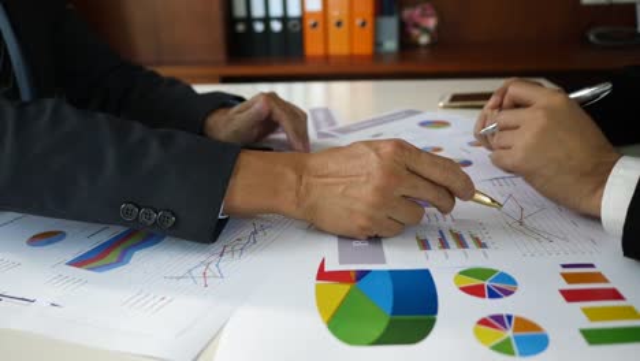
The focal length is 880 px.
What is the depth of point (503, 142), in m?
0.715
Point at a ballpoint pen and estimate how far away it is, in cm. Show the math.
Position in the image: (576, 96)
Endpoints: (480, 133), (611, 86)
Size in pixels = sqrt((611 - 480)^2 + (133 - 86)^2) = 139 px
Physical size ≈ 12.6 cm
Depth = focal length * physical size / size in pixels = 880 * 12.6 / 139 = 79.8 cm
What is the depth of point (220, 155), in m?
0.623
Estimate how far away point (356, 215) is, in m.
0.617
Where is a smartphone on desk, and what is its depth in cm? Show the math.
Position in the image: (465, 100)
Endpoints: (438, 103), (490, 97)
Size in pixels = sqrt((490 - 438)^2 + (103 - 97)^2) = 52 px
Physical size ≈ 6.0 cm
Depth = focal length * physical size / size in pixels = 880 * 6.0 / 52 = 101.5 cm
